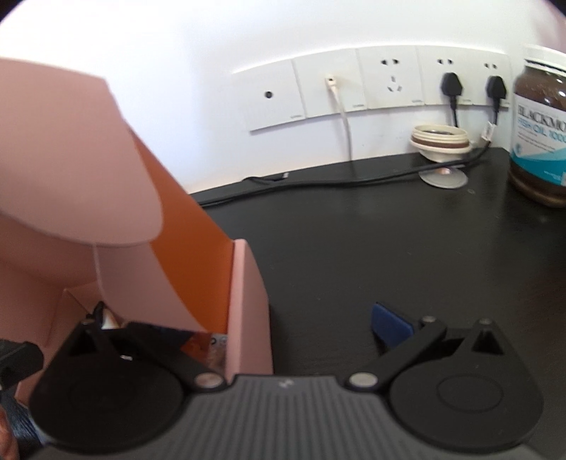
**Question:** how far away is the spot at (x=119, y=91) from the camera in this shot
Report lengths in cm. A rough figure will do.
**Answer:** 32 cm.

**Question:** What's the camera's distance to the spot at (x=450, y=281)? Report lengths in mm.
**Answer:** The camera is 155 mm from the spot at (x=450, y=281).

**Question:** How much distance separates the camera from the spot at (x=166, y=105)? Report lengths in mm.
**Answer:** 334 mm, roughly.

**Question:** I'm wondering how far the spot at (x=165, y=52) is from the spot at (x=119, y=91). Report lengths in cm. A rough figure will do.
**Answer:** Approximately 11 cm.

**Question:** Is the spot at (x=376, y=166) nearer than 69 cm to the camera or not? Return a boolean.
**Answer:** True

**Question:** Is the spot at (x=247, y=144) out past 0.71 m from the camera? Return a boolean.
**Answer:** False

